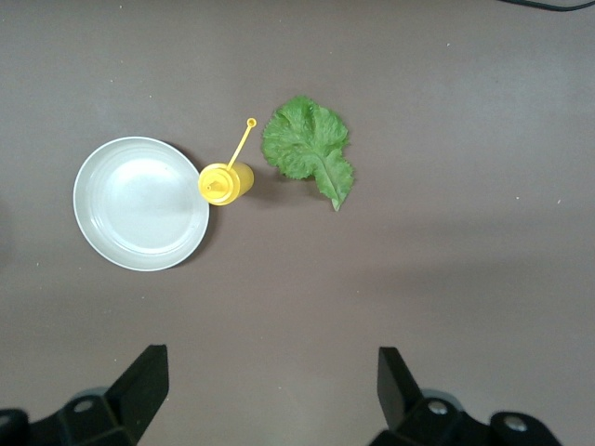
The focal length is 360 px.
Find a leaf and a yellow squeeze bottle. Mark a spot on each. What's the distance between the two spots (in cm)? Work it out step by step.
Leaf: at (304, 135), depth: about 51.3 cm
Yellow squeeze bottle: at (224, 181), depth: about 39.6 cm
Offset in the image plane: about 12.0 cm
Depth offset = 51.3 - 39.6 = 11.7 cm
Distance = sqrt(offset in the image plane^2 + depth offset^2) = sqrt(12.0^2 + 11.7^2) = 16.8 cm
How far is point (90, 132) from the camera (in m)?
0.529
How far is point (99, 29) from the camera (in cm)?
50.3
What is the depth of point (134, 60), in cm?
51.0
